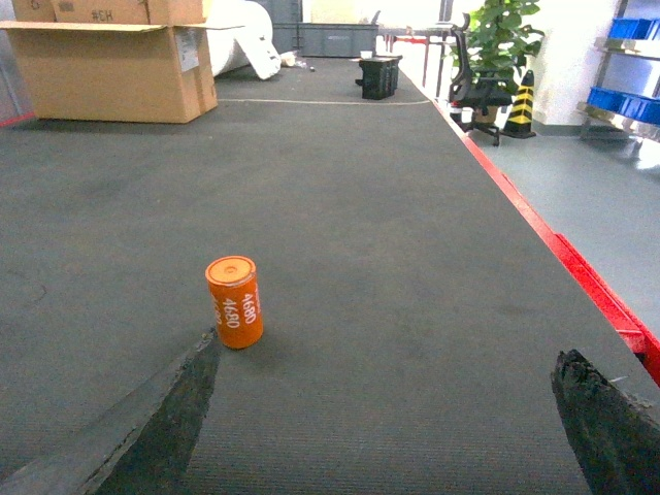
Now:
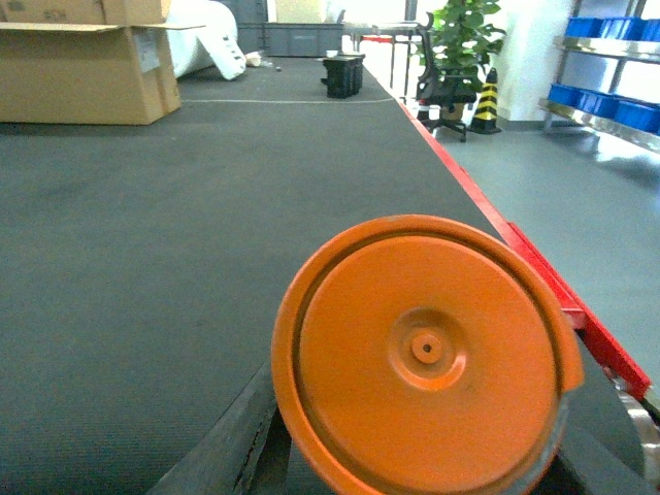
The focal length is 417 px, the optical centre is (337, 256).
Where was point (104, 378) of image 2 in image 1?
[146, 382]
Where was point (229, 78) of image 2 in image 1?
[264, 78]
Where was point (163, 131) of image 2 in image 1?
[200, 130]
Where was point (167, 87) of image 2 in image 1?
[205, 86]
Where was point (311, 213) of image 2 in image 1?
[350, 218]
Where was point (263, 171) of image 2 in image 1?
[300, 173]
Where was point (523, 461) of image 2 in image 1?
out of view
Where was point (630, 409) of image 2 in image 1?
out of view
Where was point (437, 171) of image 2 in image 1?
[478, 177]
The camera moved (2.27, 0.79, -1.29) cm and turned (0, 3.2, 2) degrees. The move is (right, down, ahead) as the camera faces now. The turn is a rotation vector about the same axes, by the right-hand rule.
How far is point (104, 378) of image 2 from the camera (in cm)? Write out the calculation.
In image 1: (146, 382)
Lens distortion: small
With the camera's turn undone = (146, 382) rotated by (0, -3.2, -2) degrees = (122, 393)
Disparity in x = 122 - 104 = 18 px
Pixels from centre = 122 - 337 = -215 px
Depth = (focal length * move right - pixels from centre * move ahead) / disparity = (417 * 2.27 - (-215) * (-1.29)) / 18 = (946.59 - 277.35) / 18 = 669.24 / 18 = 37.2 cm
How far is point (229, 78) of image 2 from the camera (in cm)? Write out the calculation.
In image 1: (264, 78)
Lens distortion: small
With the camera's turn undone = (264, 78) rotated by (0, -3.2, -2) degrees = (233, 79)
Disparity in x = 233 - 229 = 4 px, too small to triangulate
Depth by eye ~ 187.8 cm
